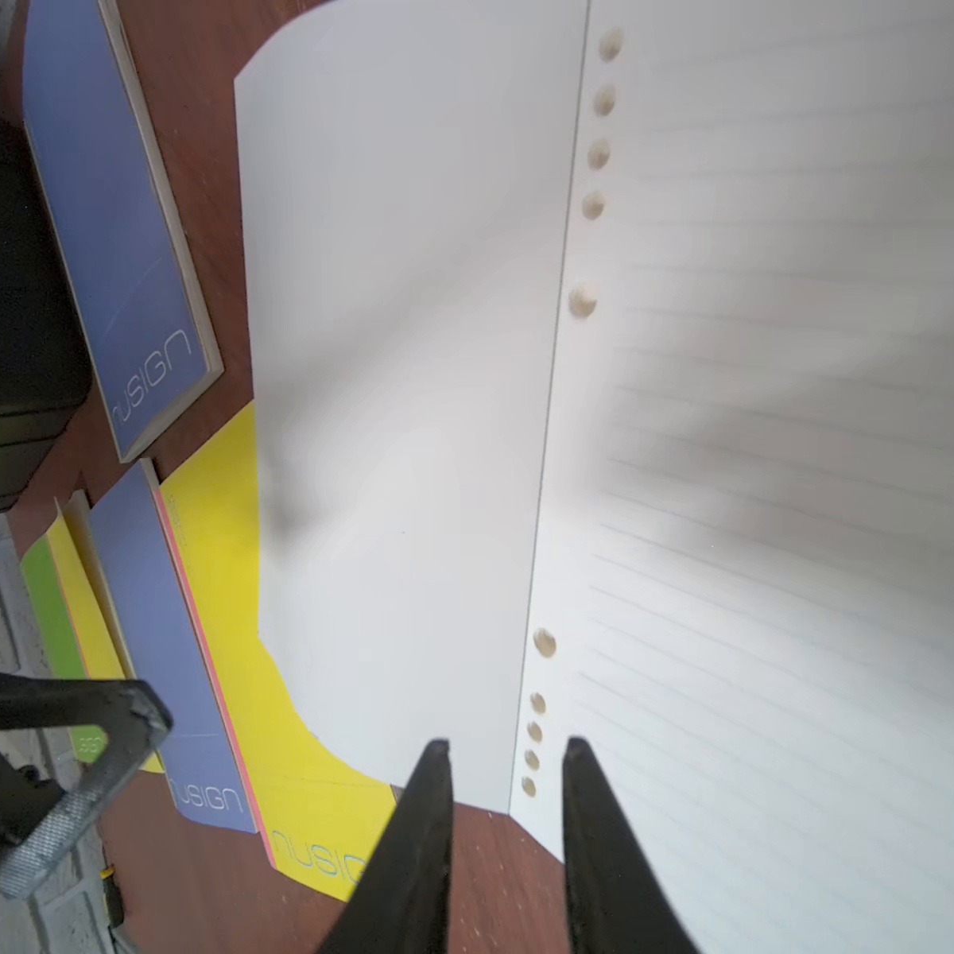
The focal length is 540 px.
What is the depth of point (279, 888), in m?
0.308
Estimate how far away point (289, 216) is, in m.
0.189
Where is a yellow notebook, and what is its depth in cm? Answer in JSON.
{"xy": [322, 809], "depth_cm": 25.2}
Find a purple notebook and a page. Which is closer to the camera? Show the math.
Purple notebook: pixel (205, 780), depth ~ 34.7 cm
Page: pixel (401, 107), depth ~ 14.8 cm
Depths: 14.8 < 34.7
Answer: page
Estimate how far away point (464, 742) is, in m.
0.181
